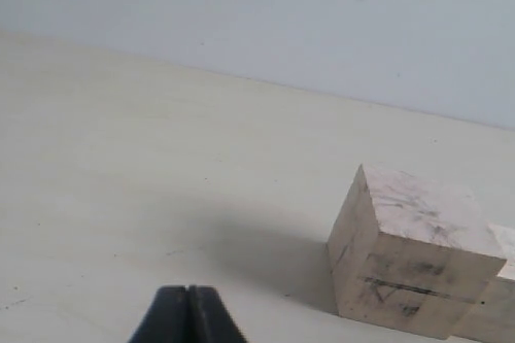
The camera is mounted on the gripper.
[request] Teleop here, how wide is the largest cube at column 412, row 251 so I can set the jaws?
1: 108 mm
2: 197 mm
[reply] 1
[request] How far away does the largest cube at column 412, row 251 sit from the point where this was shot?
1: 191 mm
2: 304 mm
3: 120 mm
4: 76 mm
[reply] 2
